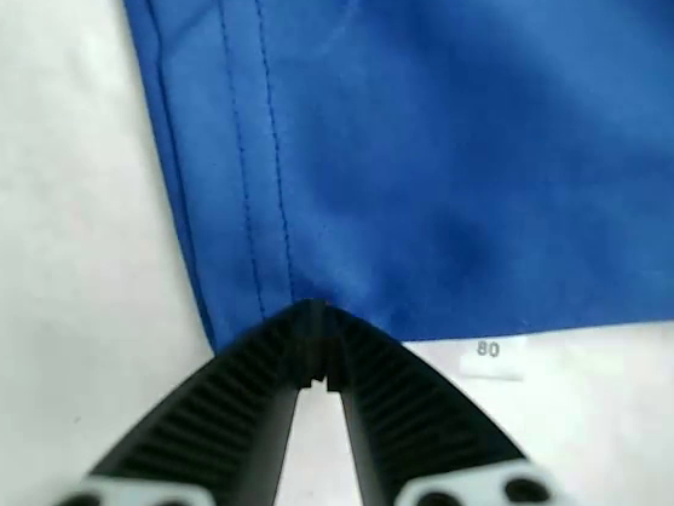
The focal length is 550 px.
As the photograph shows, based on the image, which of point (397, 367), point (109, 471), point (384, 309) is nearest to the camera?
point (109, 471)

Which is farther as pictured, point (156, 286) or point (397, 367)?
point (156, 286)

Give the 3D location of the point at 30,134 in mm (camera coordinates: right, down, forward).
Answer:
(-71, -28, 129)

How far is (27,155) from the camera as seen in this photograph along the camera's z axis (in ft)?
0.428

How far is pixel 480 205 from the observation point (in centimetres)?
12.4

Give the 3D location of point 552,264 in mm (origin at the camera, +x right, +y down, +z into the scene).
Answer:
(50, 3, 125)

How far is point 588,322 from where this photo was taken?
126 mm

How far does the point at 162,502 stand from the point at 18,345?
3.44 inches

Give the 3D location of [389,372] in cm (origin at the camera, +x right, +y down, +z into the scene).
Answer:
(1.0, 2.2, 10.3)

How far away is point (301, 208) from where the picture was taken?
12.6 cm

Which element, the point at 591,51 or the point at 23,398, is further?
the point at 23,398

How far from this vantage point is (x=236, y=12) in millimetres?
120

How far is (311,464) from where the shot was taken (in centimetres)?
14.0

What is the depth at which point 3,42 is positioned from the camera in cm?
12.5

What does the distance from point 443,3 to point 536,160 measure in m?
0.040

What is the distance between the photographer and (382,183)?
0.412 feet

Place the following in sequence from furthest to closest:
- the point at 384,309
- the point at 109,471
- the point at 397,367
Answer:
the point at 384,309, the point at 397,367, the point at 109,471

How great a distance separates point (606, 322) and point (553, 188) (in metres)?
0.034

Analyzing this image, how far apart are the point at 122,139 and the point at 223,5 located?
3.8 cm

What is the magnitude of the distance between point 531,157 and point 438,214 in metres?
0.024

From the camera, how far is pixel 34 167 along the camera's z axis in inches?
5.16

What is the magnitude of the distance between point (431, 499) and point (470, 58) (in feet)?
0.291
